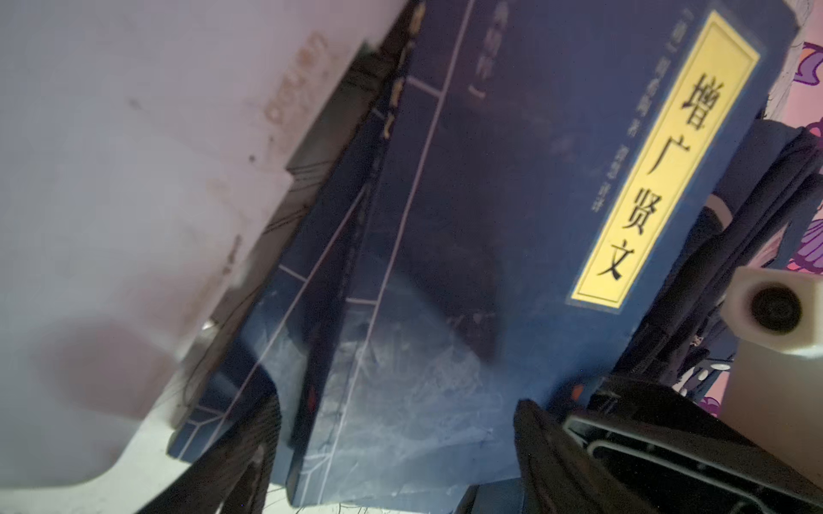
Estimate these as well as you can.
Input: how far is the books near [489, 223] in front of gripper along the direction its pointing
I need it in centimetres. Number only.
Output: 1.2
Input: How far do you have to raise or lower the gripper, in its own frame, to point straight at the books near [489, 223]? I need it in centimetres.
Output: 5.8 up
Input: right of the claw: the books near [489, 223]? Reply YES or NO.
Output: YES
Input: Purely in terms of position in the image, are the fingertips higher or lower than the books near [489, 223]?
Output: lower
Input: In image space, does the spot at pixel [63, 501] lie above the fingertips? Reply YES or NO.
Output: NO
